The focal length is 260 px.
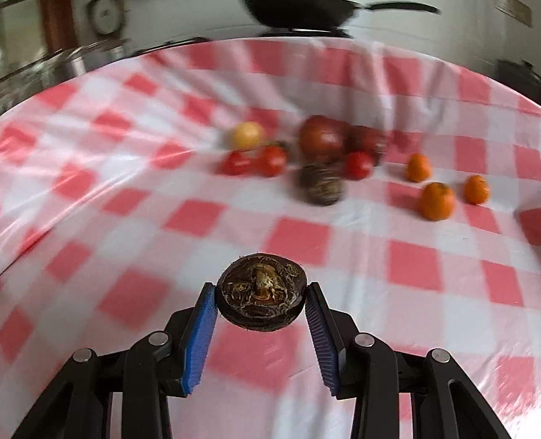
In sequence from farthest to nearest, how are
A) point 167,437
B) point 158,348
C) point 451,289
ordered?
point 451,289, point 158,348, point 167,437

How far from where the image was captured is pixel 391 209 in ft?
0.897

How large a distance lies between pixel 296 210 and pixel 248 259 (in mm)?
161

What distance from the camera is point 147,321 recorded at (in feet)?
0.581

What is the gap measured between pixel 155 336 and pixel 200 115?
0.400 metres

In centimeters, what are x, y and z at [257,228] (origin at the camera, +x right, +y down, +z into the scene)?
(-1.3, 0.9, 25.6)

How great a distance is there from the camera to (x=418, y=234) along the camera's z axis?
0.242 metres

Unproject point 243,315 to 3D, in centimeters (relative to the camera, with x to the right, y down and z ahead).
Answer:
(-1.1, 3.9, 9.9)

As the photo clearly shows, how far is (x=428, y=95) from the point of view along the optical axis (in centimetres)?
28.5

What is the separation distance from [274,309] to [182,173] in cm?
29.3

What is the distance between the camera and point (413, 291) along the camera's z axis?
19.1 centimetres

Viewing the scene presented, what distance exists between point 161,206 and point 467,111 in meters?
0.435

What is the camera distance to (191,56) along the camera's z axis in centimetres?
36.4

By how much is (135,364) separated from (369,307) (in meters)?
0.173

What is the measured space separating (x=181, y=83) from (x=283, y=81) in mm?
179

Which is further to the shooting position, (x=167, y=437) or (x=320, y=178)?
(x=320, y=178)

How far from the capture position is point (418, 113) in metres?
0.306

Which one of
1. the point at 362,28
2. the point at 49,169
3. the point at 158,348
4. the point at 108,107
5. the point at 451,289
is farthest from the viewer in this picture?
the point at 362,28

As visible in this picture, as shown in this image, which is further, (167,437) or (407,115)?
(407,115)

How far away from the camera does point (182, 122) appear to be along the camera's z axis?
387mm

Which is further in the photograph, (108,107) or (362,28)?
(362,28)

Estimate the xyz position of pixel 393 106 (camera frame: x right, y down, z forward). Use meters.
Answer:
(0.175, -0.161, 0.317)

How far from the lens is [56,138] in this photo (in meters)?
0.254
